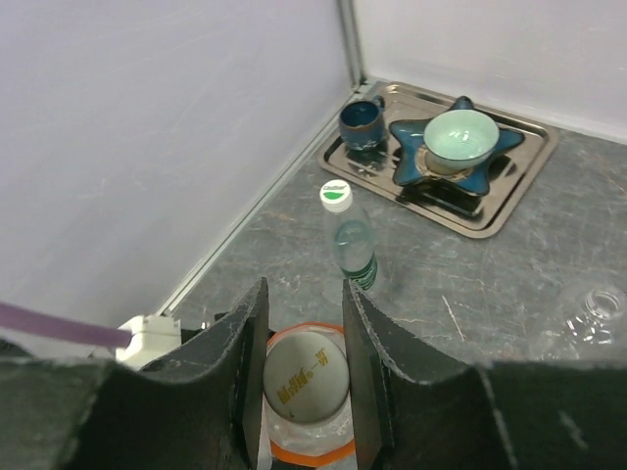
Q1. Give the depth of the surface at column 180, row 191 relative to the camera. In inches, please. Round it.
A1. 25 inches, roughly.

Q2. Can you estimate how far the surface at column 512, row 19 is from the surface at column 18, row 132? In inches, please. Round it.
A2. About 27 inches, straight-line.

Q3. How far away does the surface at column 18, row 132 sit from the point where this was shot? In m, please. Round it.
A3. Estimated at 0.43 meters.

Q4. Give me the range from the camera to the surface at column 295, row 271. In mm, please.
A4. Maybe 621 millimeters.

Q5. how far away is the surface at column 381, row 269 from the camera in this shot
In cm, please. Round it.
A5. Looks like 58 centimeters.

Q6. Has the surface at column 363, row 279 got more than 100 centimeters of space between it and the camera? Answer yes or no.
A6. No

